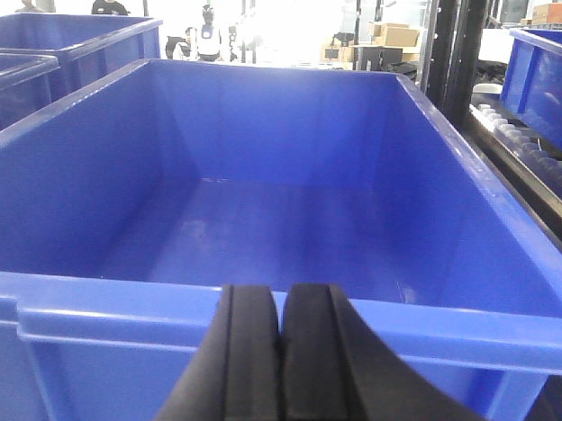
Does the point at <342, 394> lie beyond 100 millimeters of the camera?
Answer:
No.
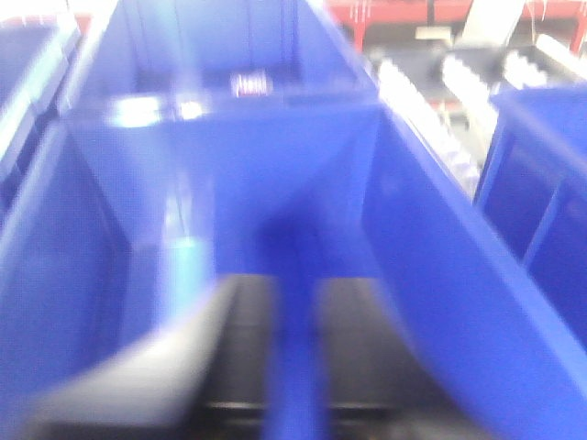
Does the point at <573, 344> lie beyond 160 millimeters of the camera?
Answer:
Yes.
